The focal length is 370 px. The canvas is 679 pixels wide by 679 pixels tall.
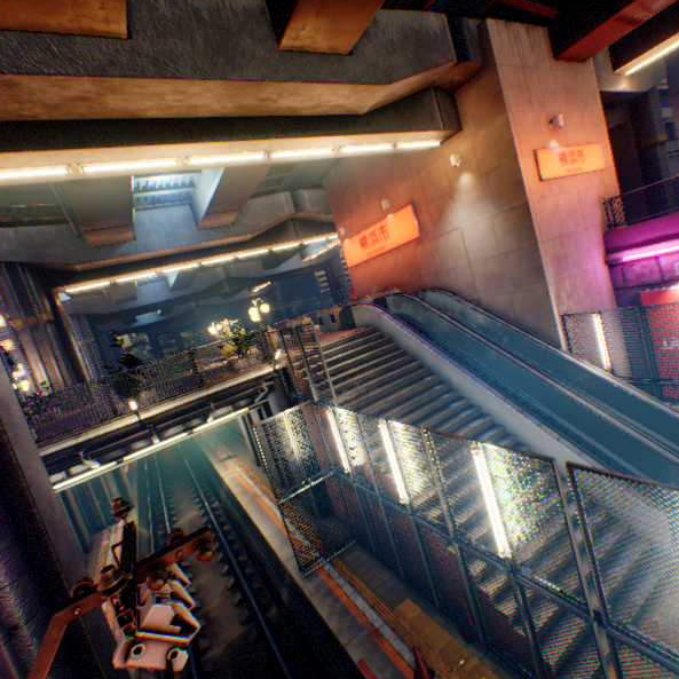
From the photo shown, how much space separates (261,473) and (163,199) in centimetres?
1545

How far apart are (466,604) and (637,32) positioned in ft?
73.7

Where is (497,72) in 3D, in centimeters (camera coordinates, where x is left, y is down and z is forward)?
(-525, -886, 1222)

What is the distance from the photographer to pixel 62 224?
1810 cm

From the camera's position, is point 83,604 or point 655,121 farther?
point 655,121

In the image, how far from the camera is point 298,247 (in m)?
37.3

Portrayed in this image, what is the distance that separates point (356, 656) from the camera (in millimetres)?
8133

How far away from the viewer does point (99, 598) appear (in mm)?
2657

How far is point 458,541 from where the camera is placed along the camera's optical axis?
23.3 feet

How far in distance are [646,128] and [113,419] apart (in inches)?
1118

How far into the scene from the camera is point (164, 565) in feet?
9.02

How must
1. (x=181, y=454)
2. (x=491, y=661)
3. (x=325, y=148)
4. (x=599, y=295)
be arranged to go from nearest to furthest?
(x=491, y=661)
(x=325, y=148)
(x=599, y=295)
(x=181, y=454)

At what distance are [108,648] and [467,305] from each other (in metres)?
15.5

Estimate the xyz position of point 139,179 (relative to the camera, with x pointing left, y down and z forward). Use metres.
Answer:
(8.68, -6.94, 15.88)

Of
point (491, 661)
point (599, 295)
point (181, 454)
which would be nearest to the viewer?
point (491, 661)

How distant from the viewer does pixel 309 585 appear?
34.9 ft

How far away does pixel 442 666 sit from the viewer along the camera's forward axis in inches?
291

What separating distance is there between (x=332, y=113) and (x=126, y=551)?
1185cm

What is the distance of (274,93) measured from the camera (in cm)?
918

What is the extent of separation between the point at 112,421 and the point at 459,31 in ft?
54.3

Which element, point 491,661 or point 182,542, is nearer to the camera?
point 182,542

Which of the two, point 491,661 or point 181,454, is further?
point 181,454

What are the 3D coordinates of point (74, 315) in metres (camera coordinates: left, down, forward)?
(26.33, -2.40, 36.43)
